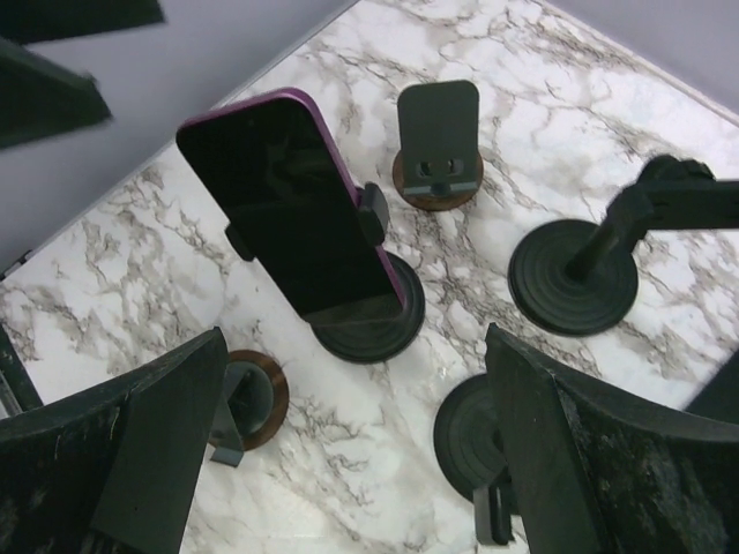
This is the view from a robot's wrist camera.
Query: Which one is closer to the lens, pixel x=676, y=392 or pixel x=356, y=320, in this image? Tell me briefly.
Result: Of the two, pixel x=676, y=392 and pixel x=356, y=320, the one nearest the camera is pixel x=356, y=320.
Query: Which one is closer to the lens, pixel x=610, y=233 or pixel x=118, y=444, in this image? Tell me briefly.
Result: Of the two, pixel x=610, y=233 and pixel x=118, y=444, the one nearest the camera is pixel x=118, y=444.
Query: Which one is closer to the lens, pixel x=50, y=240 or pixel x=92, y=55, in this image? Tell me briefly.
Result: Of the two, pixel x=50, y=240 and pixel x=92, y=55, the one nearest the camera is pixel x=92, y=55.
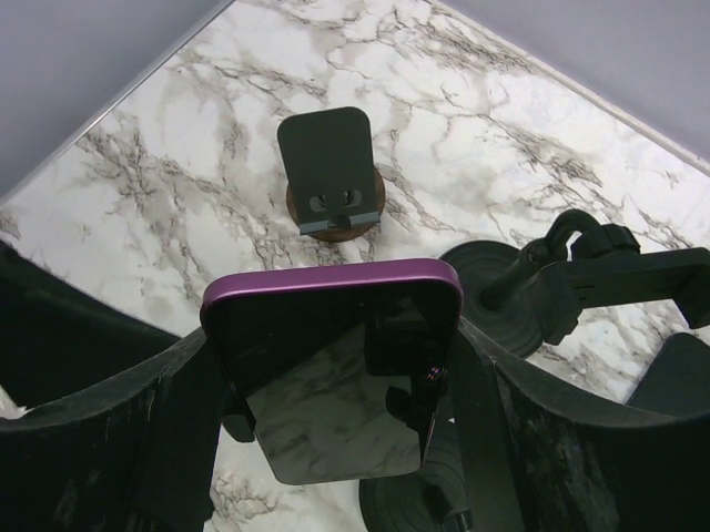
Query: Which one is closer to the lens, pixel x=58, y=193 or pixel x=363, y=407, in this image? Tell me briefly.
Result: Of the two, pixel x=58, y=193 and pixel x=363, y=407, the one nearest the camera is pixel x=363, y=407.
Query: Which one is closer to the lens, pixel x=495, y=27 or pixel x=498, y=231, in this image? Tell me briefly.
Result: Of the two, pixel x=495, y=27 and pixel x=498, y=231, the one nearest the camera is pixel x=498, y=231.
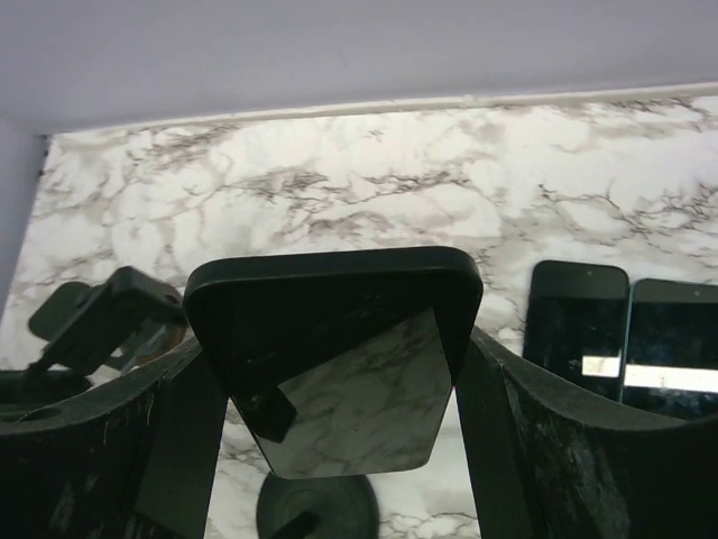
Query: Which one is closer to the lens, pixel x=486, y=172 or pixel x=282, y=471, in this image? Tell me briefly.
Result: Of the two, pixel x=486, y=172 and pixel x=282, y=471, the one nearest the camera is pixel x=282, y=471.
Query: Which one is closer to the lens, pixel x=228, y=373 or pixel x=457, y=102, in this image? Tell me briefly.
Result: Of the two, pixel x=228, y=373 and pixel x=457, y=102, the one nearest the camera is pixel x=228, y=373.
